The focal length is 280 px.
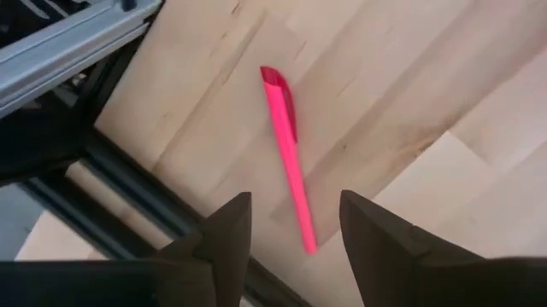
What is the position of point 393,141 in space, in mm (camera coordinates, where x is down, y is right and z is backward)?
(-9, 80, -181)

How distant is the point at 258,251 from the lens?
21.5cm

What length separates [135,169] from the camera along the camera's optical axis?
0.686 feet

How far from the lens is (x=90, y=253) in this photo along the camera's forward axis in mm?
228

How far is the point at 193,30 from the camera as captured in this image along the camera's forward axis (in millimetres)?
184

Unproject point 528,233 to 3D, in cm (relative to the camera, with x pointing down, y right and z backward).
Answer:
(5.2, 17.0, -18.1)

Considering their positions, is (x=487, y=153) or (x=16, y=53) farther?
(x=487, y=153)

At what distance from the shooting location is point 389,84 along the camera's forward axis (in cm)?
17.3

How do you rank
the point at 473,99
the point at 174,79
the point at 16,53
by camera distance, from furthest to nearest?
the point at 174,79
the point at 473,99
the point at 16,53

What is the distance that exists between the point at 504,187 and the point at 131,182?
0.839 ft

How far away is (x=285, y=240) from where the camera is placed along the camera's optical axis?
209mm

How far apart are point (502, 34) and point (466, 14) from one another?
0.02m

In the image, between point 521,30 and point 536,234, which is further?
point 536,234

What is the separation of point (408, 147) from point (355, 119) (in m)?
0.04

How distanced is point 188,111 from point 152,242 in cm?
11.2

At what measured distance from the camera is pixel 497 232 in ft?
0.60

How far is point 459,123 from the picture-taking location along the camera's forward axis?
172 mm
